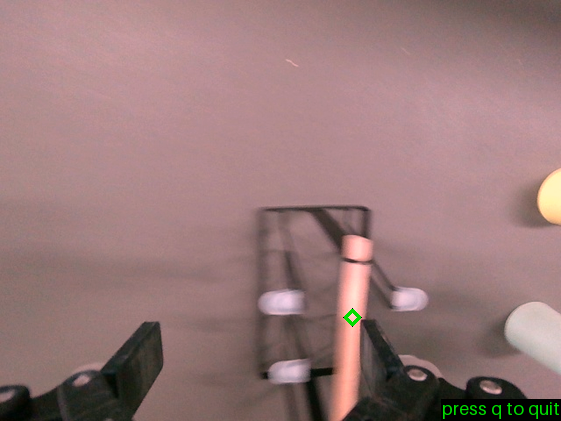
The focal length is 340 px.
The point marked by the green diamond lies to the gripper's right.
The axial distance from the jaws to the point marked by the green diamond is 7.7 cm.
